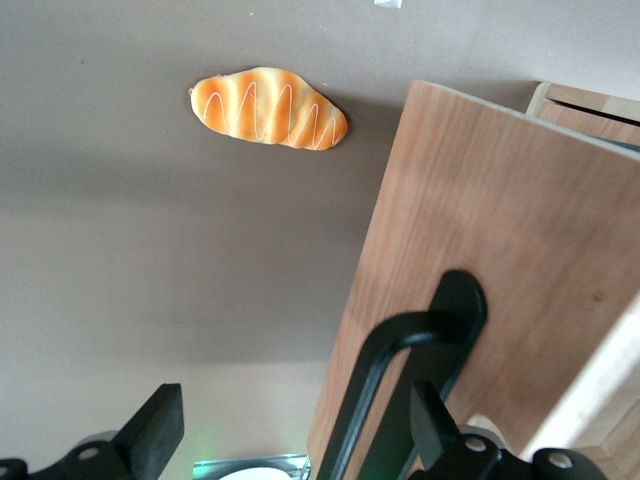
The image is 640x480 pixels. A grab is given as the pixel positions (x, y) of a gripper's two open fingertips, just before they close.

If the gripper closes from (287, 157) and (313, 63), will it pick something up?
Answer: Yes

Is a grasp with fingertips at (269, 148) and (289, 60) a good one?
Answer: Yes

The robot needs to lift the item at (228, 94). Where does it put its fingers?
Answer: [[265, 150], [282, 54]]

